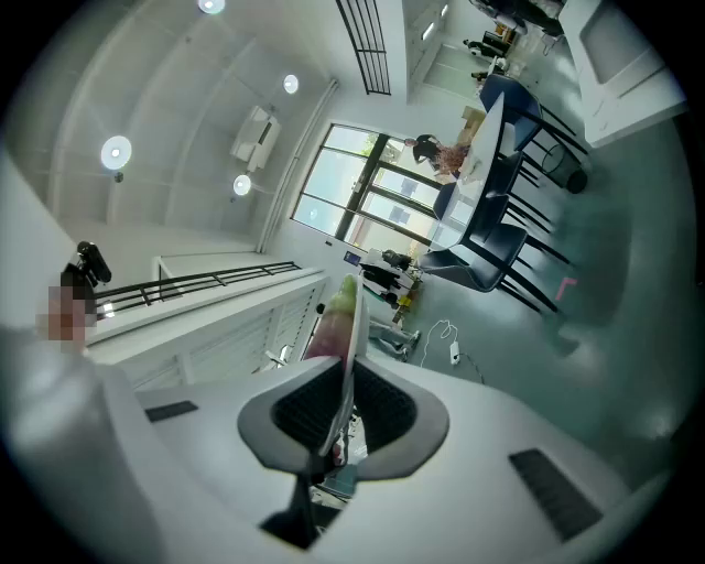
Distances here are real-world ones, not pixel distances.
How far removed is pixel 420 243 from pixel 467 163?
3544mm

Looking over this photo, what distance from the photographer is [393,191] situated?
13.354 feet

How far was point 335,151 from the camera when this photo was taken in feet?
14.14

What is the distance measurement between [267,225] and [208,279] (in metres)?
2.53

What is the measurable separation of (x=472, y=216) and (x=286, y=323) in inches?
164.37

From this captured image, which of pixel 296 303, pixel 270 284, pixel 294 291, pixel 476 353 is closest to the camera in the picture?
pixel 476 353

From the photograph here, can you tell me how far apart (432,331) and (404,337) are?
0.45 meters

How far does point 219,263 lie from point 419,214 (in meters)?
4.92

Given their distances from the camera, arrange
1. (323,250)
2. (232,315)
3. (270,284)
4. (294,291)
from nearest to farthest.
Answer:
(232,315), (270,284), (294,291), (323,250)

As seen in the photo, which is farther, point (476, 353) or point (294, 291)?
point (294, 291)

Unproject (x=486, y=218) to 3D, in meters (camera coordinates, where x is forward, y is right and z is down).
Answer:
(0.944, 0.953, -0.405)

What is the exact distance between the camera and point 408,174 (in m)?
3.88

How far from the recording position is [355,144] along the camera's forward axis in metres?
4.18

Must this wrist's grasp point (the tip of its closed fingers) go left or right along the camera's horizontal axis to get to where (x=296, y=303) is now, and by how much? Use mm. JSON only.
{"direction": "left", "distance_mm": 1328}

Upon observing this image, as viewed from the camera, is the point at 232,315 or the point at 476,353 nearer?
the point at 476,353

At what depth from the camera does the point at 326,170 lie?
14.633 feet

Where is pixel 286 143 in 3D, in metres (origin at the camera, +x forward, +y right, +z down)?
(3.848, -1.815, -3.793)

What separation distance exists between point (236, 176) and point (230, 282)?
293.5 cm

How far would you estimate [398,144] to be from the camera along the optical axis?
3866 mm

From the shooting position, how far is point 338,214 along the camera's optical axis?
4.55 m

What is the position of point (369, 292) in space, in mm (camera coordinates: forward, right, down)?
(3837, 443, 375)

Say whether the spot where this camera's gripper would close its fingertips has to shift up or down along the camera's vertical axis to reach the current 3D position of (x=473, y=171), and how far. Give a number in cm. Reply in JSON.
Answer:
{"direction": "up", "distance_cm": 69.0}

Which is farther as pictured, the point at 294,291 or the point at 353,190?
the point at 353,190

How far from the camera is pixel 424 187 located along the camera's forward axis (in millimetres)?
3853

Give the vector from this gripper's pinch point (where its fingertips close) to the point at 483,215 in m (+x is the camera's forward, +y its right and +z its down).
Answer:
(0.872, 0.965, -0.494)

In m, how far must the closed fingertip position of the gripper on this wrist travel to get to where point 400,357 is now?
2.85

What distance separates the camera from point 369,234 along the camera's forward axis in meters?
4.43
